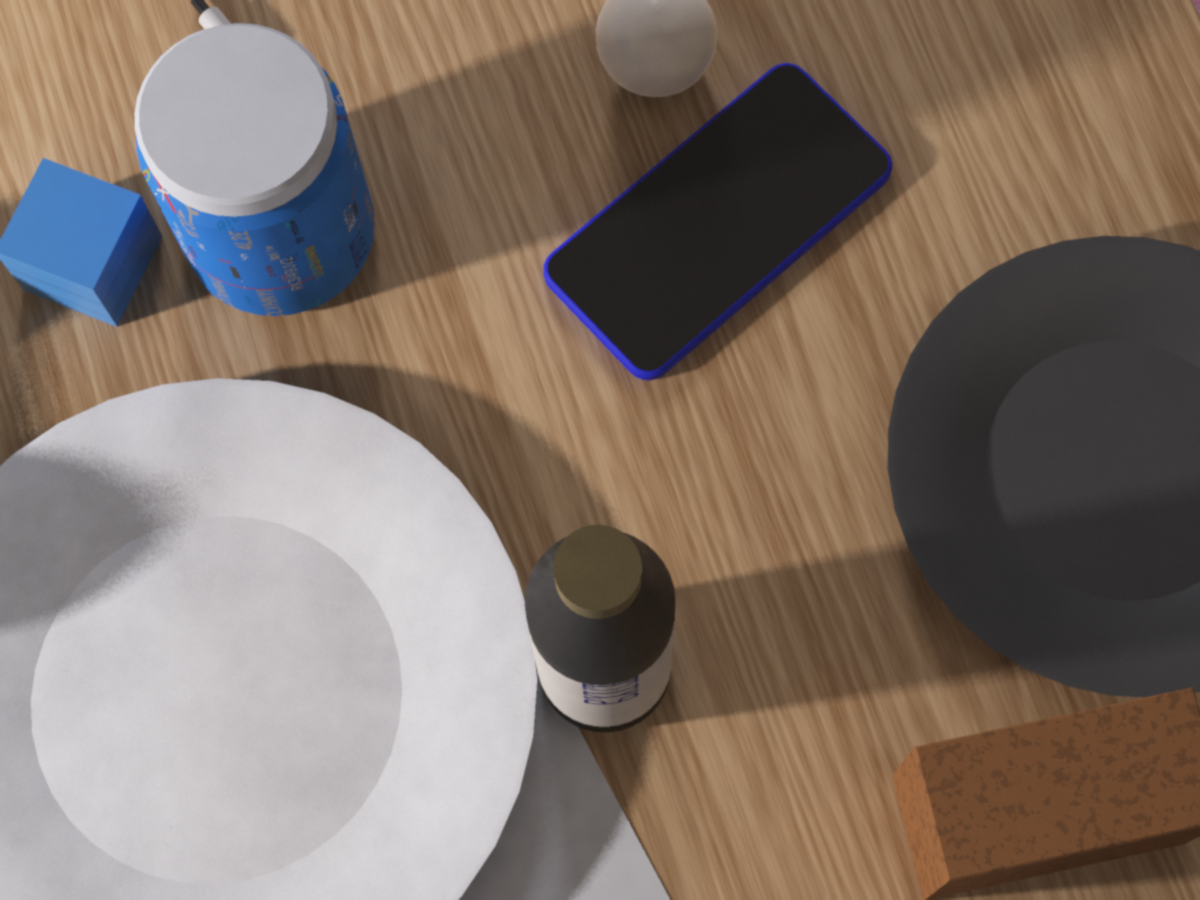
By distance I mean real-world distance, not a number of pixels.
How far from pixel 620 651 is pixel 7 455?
315mm

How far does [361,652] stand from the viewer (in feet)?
3.039

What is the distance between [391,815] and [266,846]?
52mm

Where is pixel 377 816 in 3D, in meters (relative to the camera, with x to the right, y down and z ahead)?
(-0.090, 0.148, 0.904)

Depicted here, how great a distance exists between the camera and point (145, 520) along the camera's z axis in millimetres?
942

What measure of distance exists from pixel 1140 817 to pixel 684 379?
0.879 ft

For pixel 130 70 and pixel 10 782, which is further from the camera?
pixel 130 70

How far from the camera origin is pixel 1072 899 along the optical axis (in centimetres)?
89.7

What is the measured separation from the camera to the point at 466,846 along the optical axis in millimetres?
890

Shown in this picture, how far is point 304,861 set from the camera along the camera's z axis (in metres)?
0.902

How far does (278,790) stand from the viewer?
91.0 cm

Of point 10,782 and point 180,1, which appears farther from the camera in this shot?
point 180,1

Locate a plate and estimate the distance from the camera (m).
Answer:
(251, 656), 0.927 m

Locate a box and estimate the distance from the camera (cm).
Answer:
(1052, 793), 83.4 cm

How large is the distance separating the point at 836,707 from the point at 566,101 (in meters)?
0.295

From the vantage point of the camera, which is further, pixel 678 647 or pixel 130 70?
pixel 130 70

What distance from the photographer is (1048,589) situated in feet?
3.042

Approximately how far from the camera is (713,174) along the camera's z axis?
0.981 metres

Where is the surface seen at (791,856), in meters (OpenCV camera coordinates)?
(0.077, 0.164, 0.904)
